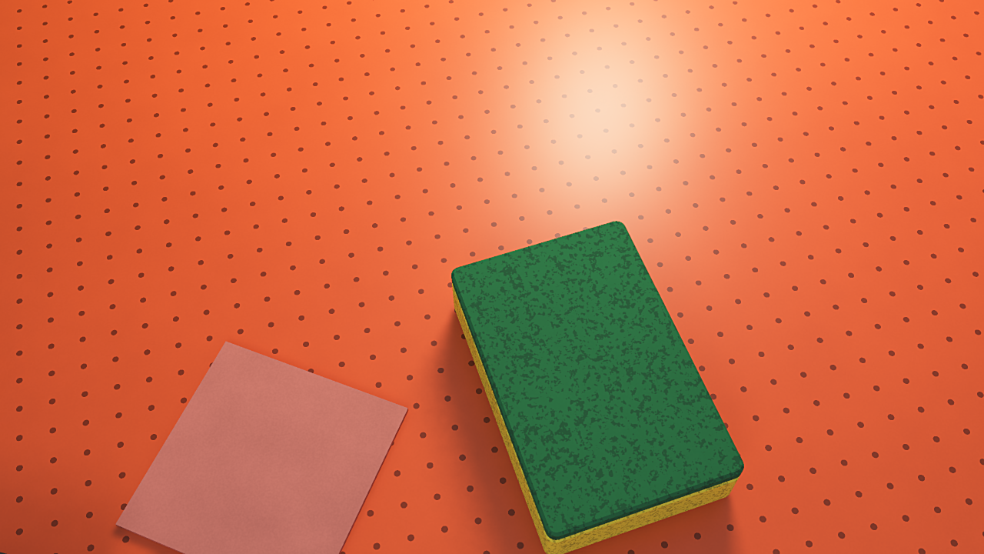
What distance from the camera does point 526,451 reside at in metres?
0.34

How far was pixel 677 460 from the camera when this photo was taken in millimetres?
336

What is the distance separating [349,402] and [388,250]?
0.234 ft

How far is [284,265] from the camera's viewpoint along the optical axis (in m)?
0.41

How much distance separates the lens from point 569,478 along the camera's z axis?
0.33 meters

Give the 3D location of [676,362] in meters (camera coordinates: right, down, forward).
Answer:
(0.067, 0.031, 0.356)

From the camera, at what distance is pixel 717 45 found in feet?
1.55

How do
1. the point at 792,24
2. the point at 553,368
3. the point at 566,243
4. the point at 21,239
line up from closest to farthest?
the point at 553,368 < the point at 566,243 < the point at 21,239 < the point at 792,24

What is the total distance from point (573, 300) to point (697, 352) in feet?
0.19

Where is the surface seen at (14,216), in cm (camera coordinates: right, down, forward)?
(-20.6, -2.6, 42.6)

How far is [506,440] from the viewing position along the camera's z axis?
0.36m

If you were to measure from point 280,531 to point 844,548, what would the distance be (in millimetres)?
199

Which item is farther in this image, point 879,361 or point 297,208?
point 297,208

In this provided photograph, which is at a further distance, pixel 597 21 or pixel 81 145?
pixel 597 21

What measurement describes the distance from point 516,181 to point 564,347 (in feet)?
0.33

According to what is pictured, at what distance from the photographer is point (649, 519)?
13.60 inches

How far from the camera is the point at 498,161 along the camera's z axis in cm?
43.8
